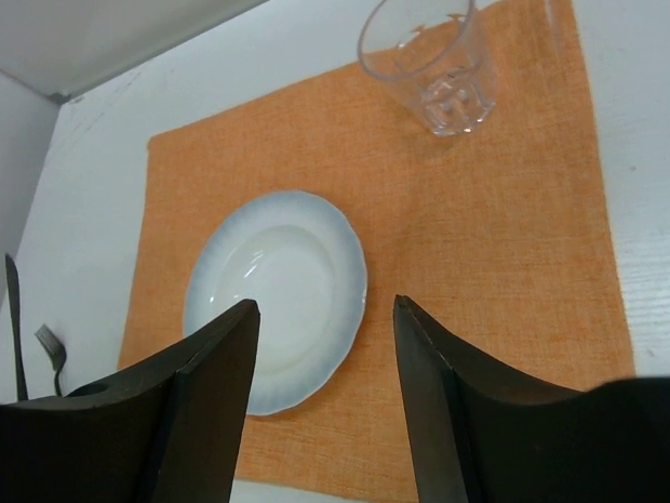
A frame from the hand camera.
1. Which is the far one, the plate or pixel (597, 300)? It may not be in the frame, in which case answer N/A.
The plate.
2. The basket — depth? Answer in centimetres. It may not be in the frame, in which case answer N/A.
N/A
